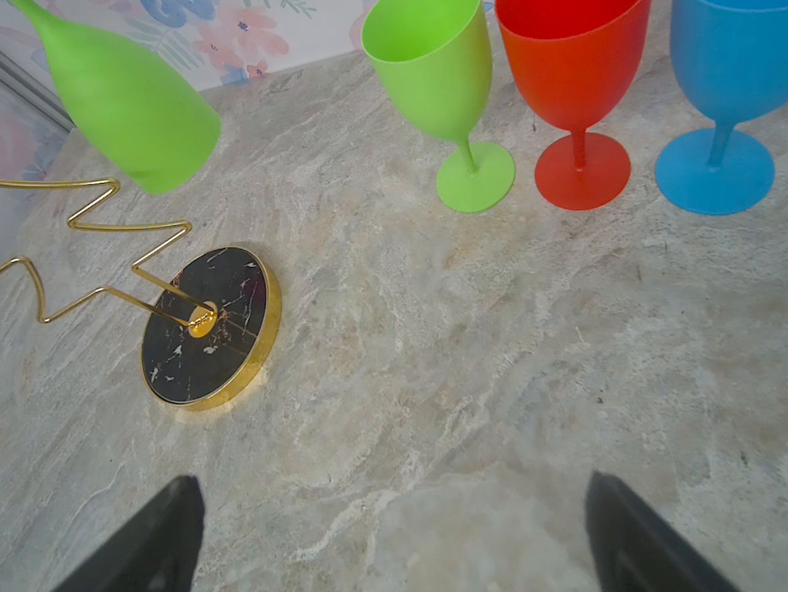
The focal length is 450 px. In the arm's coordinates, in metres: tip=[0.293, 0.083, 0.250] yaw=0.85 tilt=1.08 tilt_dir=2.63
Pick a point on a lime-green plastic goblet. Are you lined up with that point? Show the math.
Lime-green plastic goblet: pixel (425, 35)
Going straight down, the gripper lands at: (524, 534)
Offset right in the image ≈ -0.006 m
Offset up in the image ≈ 0.293 m
Image right, in the arm's axes = (cos(yaw), sin(yaw)) = (cos(0.85), sin(0.85)) = (0.660, 0.751)
Image up, in the arm's axes = (-sin(yaw), cos(yaw)) = (-0.751, 0.660)
Move = offset right * image right + offset up * image up = -0.006 * (0.660, 0.751) + 0.293 * (-0.751, 0.660) = (-0.224, 0.189) m
Target = tip + move = (0.293, 0.083) + (-0.224, 0.189) = (0.069, 0.272) m
Length of the move = sqrt((-0.224)^2 + 0.189^2) = 0.293 m
Lined up (within 0.02 m)? 0.293 >= 0.02, so no
